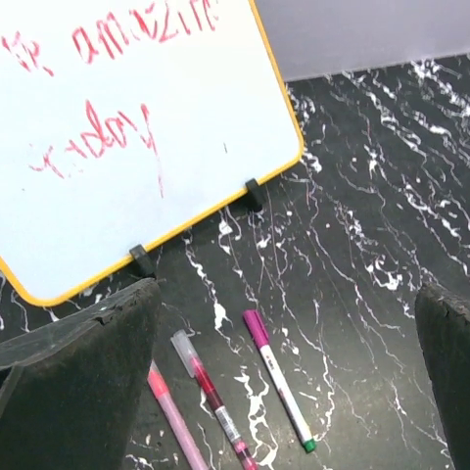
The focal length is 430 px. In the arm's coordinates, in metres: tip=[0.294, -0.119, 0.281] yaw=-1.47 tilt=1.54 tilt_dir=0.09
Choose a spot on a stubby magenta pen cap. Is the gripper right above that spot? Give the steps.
Stubby magenta pen cap: at (254, 322)
Going straight down, the gripper lands at: (257, 450)
Error right in the image ≈ -0.010 m
Error up in the image ≈ 0.114 m
Image right, in the arm's axes = (cos(yaw), sin(yaw)) = (cos(-1.47), sin(-1.47)) = (0.101, -0.995)
Image up, in the arm's axes = (-sin(yaw), cos(yaw)) = (0.995, 0.101)
Move = error right × image right + error up × image up = -0.010 × (0.101, -0.995) + 0.114 × (0.995, 0.101) = (0.112, 0.021) m
Goal = tip + move = (0.294, -0.119) + (0.112, 0.021) = (0.406, -0.098) m
Length of the move = √(0.112² + 0.021²) = 0.114 m
Lined up (within 0.02 m)? 0.114 ≥ 0.02, so no
